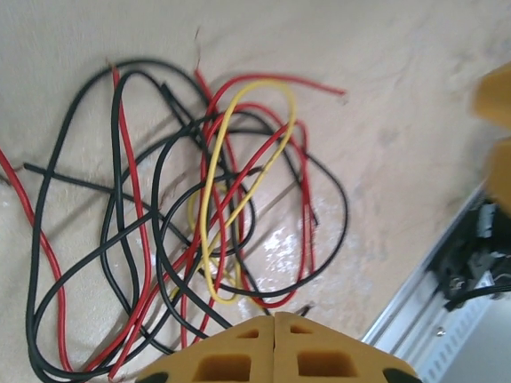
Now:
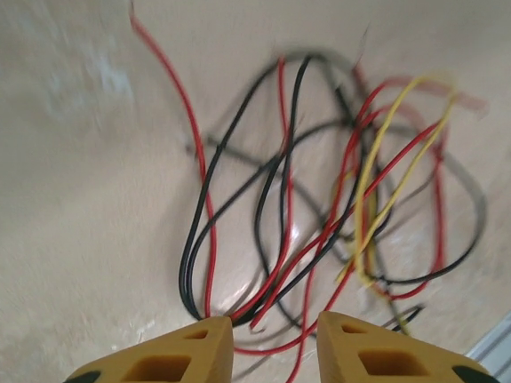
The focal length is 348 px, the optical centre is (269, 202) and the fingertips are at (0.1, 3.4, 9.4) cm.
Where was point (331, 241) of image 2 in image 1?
[196, 261]
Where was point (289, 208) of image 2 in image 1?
[142, 234]
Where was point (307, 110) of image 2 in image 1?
[147, 123]
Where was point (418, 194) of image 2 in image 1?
[286, 196]
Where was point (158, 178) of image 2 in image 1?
out of view
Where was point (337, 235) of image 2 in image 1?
[201, 254]
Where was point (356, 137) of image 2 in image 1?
[205, 148]
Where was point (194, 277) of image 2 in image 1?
[41, 332]
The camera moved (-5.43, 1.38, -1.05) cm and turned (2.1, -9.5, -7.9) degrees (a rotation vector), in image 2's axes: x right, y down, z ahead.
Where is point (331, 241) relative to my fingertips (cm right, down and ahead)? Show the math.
Match in image 1: (196, 261)
Lens distortion: small
Without the rotation = (196, 261) rotated by (-2.1, 9.5, 7.9) degrees = (246, 266)
Parallax in x = 246 − 331 = -85 px
Pixels from centre = 246 − 269 = -23 px
Depth = (focal length × move right − pixels from centre × move ahead) / parallax = (348 × (-5.43) − (-23) × (-1.05)) / (-85) = (-1889.64 − 24.15) / (-85) = -1913.79 / (-85) = 22.5 cm
Right of the camera = (x − centre x) × depth / focal length = (331 − 269) × 22.5 / 348 = 4.0 cm
Down from the camera = (y − centre y) × depth / focal length = (241 − 202) × 22.5 / 348 = 2.5 cm
From the fingertips = (right, down, depth) − fingertips = (4.0, 2.5, 22.5) − (0.1, 3.4, 9.4) = (3.9, -0.9, 13.1) cm
Would the fingertips close on that exact spot? no
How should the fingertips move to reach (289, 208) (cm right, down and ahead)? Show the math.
Match in image 1: (142, 234)
Lens distortion: small
Without the rotation = (142, 234) rotated by (-2.1, 9.5, 7.9) degrees = (200, 232)
Parallax in x = 200 − 289 = -89 px
Pixels from centre = 200 − 269 = -69 px
Depth = (focal length × move right − pixels from centre × move ahead) / parallax = (348 × (-5.43) − (-69) × (-1.05)) / (-89) = (-1889.64 − 72.45) / (-89) = -1962.09 / (-89) = 22.0 cm
Right of the camera = (x − centre x) × depth / focal length = (289 − 269) × 22.0 / 348 = 1.3 cm
Down from the camera = (y − centre y) × depth / focal length = (208 − 202) × 22.0 / 348 = 0.4 cm
From the fingertips = (right, down, depth) − fingertips = (1.3, 0.4, 22.0) − (0.1, 3.4, 9.4) = (1.2, -3.0, 12.6) cm
Would the fingertips close on that exact spot? no
